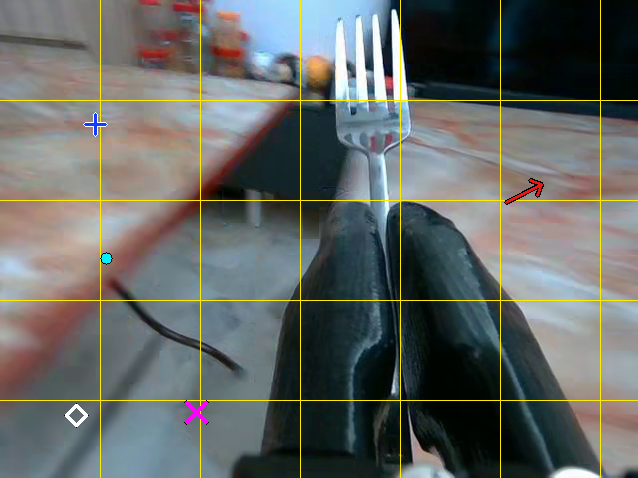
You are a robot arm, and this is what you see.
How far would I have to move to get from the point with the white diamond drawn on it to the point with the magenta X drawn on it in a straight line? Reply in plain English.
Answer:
Roughly 26.0 cm in a straight line.
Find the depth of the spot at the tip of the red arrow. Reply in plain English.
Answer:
Its depth is about 48.5 cm.
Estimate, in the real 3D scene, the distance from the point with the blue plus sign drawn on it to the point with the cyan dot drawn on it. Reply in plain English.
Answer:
roughly 37.5 cm
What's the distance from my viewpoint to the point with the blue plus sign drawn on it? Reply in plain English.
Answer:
Maybe 57.6 cm.
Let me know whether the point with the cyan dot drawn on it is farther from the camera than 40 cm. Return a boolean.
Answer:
false
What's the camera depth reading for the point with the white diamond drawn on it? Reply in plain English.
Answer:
I'd say 87.6 cm.
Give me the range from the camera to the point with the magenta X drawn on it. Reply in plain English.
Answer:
The camera is 89.5 cm from the point with the magenta X drawn on it.
